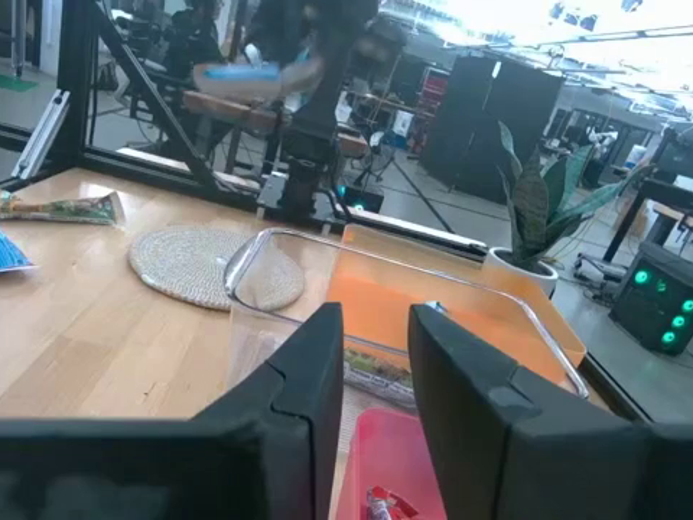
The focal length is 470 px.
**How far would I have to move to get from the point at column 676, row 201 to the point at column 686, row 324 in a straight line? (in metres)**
1.03 m

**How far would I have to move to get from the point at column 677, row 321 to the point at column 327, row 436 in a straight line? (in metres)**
3.39 m

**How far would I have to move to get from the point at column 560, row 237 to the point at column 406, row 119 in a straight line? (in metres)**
4.56 m

